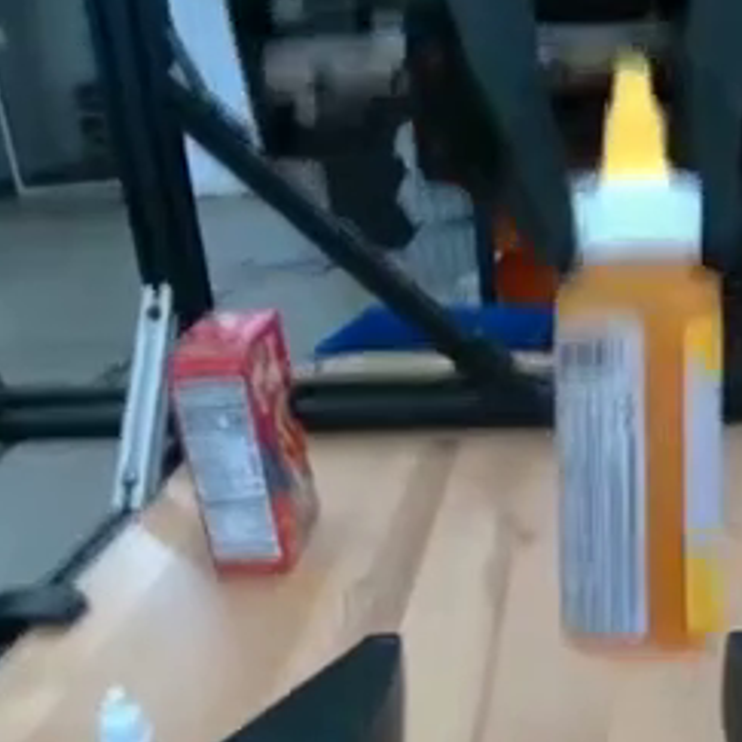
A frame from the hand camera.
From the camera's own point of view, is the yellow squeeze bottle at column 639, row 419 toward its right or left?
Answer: right
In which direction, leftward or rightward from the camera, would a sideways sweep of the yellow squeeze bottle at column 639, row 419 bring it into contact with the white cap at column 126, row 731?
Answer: leftward
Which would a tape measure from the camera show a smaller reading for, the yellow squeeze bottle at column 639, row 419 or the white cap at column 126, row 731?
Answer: the yellow squeeze bottle
